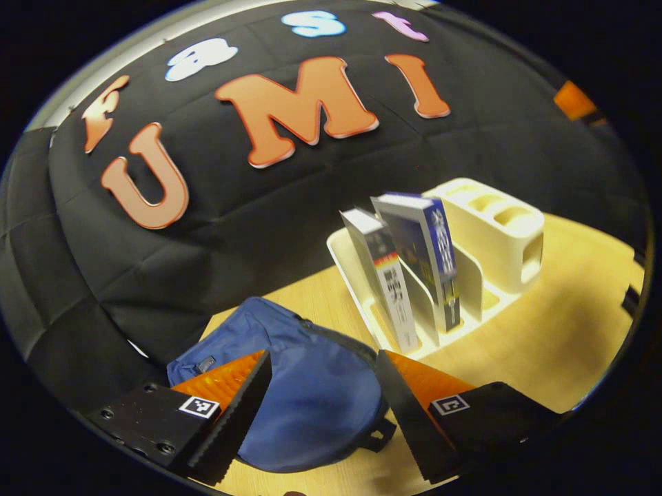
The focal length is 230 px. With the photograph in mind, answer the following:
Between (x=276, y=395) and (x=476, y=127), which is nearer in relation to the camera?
(x=276, y=395)

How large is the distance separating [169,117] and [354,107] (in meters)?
0.532

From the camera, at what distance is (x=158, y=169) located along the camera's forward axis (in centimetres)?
44.2

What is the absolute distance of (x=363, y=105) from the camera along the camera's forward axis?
0.500 meters

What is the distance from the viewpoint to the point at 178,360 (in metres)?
0.343

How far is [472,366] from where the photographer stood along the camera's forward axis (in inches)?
9.10

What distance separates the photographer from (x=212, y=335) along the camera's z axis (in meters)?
0.415

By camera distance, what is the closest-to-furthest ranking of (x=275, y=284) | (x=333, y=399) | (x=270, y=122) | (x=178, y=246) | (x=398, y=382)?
(x=398, y=382) → (x=333, y=399) → (x=270, y=122) → (x=178, y=246) → (x=275, y=284)

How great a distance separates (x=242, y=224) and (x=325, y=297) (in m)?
0.332

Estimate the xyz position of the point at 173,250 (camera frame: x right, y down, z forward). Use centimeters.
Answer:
(-49.9, 0.6, 57.3)

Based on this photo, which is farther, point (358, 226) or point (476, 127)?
point (476, 127)

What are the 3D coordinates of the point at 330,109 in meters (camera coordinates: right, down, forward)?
(0.006, -0.428, 0.488)

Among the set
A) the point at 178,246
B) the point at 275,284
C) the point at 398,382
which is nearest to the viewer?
the point at 398,382

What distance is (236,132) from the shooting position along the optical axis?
18.50 inches

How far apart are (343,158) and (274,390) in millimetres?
622

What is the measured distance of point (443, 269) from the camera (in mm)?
273

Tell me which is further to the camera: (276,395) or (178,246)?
(178,246)

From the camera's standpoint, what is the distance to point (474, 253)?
387 mm

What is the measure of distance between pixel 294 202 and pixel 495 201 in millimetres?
504

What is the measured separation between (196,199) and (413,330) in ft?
2.046

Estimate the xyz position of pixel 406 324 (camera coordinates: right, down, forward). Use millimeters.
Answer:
(112, 126, 293)

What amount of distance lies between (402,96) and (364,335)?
2.472 feet

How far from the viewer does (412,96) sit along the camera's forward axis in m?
0.508
